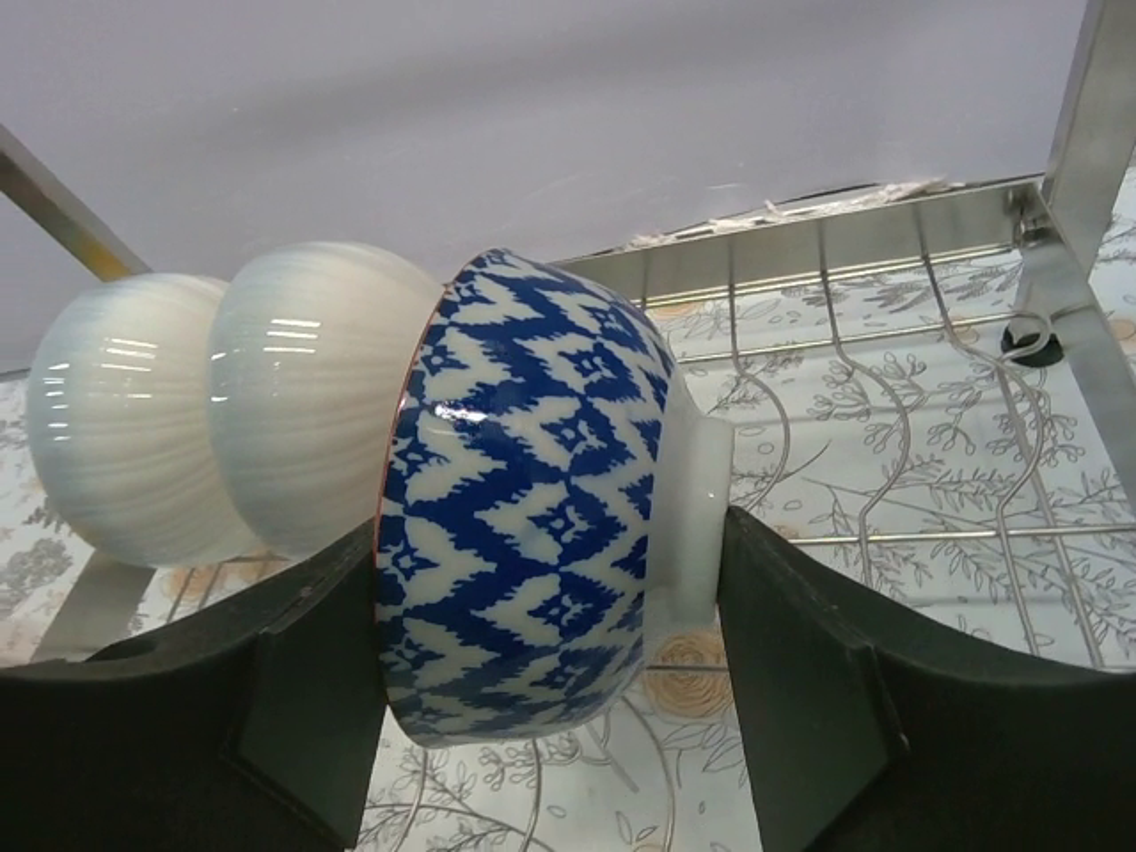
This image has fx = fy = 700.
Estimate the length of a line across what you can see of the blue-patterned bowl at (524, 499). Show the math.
Real span ~ 9.4 cm
Edge pixels: (526, 735), (579, 278)
Span in the image = sqrt((579 - 526)**2 + (735 - 278)**2) = 460 px
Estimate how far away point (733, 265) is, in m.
0.288
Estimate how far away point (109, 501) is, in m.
0.231
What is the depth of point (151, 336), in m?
0.235
